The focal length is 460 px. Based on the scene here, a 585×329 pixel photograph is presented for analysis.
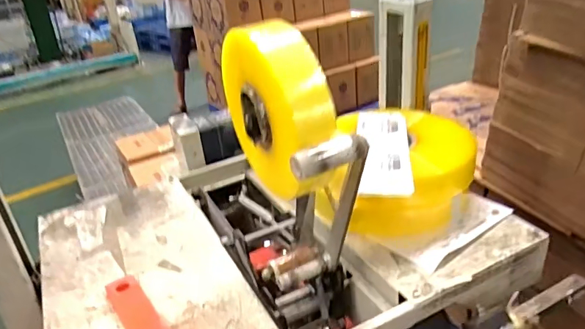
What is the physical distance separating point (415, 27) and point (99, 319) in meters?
0.704

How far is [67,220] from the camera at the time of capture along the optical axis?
2.730 ft

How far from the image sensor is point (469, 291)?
630mm

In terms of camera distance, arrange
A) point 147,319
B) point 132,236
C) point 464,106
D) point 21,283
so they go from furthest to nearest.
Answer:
point 464,106 > point 132,236 > point 21,283 > point 147,319

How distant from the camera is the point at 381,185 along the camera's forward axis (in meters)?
0.652

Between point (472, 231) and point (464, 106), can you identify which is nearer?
point (472, 231)

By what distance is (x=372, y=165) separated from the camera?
27.74 inches

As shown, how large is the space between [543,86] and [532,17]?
15.2cm

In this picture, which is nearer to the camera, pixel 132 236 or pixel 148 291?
pixel 148 291

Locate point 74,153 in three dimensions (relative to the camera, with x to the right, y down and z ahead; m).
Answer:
(-1.214, -0.059, 2.566)

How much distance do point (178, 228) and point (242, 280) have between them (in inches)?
7.69

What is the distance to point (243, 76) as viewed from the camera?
1.837 ft

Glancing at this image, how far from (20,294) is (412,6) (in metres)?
0.795

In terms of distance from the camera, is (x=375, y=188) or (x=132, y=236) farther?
(x=132, y=236)

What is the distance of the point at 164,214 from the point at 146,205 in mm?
51

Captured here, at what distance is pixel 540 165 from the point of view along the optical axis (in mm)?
1067

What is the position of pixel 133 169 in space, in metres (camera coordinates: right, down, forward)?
(-0.474, 0.014, 1.371)

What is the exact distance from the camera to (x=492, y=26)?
6.125ft

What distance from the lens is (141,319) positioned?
600 millimetres

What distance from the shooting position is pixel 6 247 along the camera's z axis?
65.3 centimetres

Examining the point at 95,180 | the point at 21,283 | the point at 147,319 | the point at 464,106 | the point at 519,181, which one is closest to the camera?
the point at 147,319

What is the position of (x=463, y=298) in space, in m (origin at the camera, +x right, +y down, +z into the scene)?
(0.234, 0.183, 0.630)

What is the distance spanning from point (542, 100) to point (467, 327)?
2.119 ft
